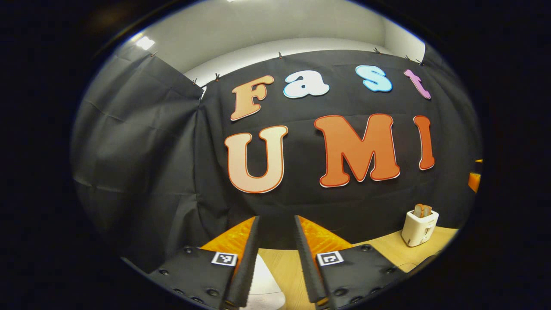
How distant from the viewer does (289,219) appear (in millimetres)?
533

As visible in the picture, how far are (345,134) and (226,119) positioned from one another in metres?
0.670

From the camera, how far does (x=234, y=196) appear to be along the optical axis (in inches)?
25.83

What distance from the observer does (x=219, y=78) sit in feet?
3.342

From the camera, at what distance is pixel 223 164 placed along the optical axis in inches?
29.13

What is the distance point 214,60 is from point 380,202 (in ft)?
6.680

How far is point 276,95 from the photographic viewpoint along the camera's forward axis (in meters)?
0.680

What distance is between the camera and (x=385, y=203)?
425 mm

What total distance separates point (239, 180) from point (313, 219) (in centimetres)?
39.2

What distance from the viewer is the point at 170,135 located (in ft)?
2.201

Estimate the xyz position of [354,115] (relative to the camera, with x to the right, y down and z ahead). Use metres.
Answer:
(0.333, -0.199, 0.488)

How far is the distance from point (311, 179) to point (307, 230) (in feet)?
1.380

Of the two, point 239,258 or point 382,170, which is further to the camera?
point 382,170

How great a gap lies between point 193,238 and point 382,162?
3.443 ft

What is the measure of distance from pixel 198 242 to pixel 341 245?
0.876 m

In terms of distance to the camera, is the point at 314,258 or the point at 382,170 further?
the point at 382,170

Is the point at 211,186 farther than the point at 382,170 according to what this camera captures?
Yes

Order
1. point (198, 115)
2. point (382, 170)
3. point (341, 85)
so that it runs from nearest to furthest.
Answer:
point (382, 170)
point (341, 85)
point (198, 115)

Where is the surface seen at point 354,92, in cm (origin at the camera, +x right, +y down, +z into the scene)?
(37.9, -35.1, 51.5)

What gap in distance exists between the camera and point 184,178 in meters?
0.700

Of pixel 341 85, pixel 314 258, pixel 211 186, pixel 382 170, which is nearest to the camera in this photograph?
pixel 314 258

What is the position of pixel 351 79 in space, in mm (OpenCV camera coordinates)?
(400, -462, 541)

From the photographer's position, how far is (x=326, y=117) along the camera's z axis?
521 millimetres
